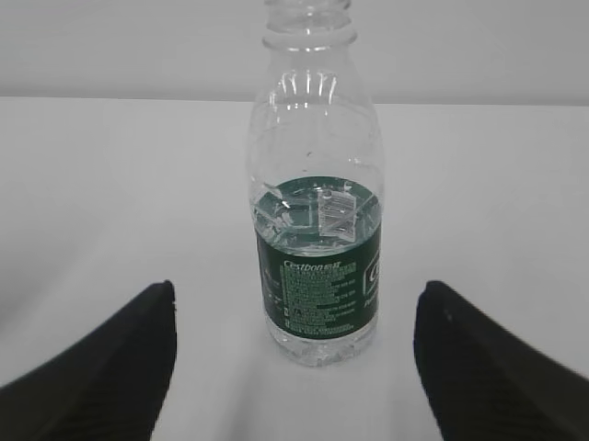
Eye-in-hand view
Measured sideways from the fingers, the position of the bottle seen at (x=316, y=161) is 0.011 m to the right.
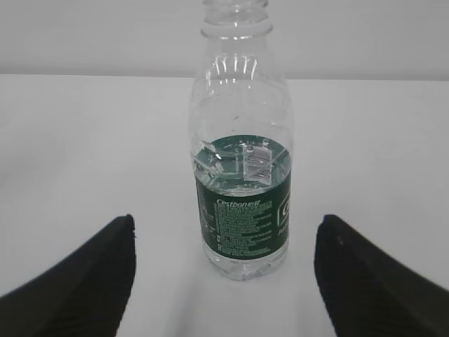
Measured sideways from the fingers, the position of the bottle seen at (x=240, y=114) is 0.010 m to the right.
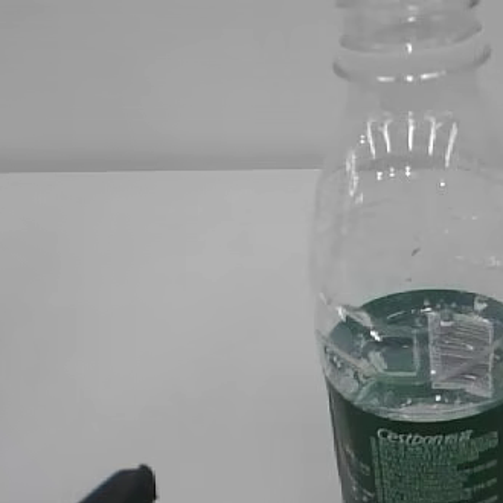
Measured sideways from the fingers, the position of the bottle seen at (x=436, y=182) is 0.064 m to the right.
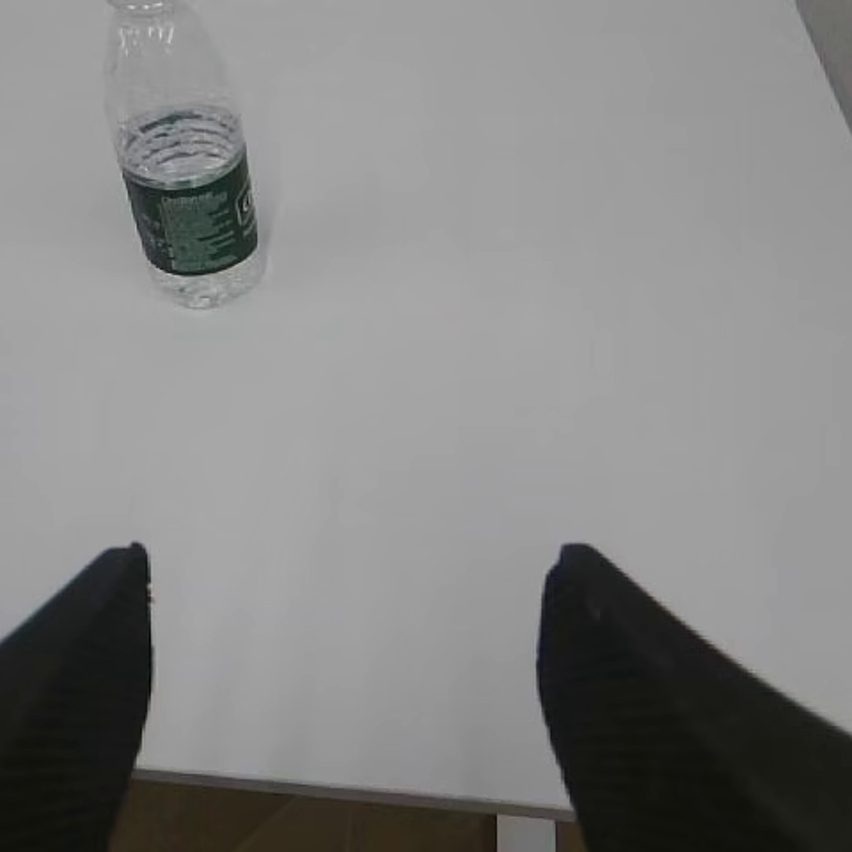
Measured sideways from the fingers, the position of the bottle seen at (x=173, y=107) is 0.066 m to the left.
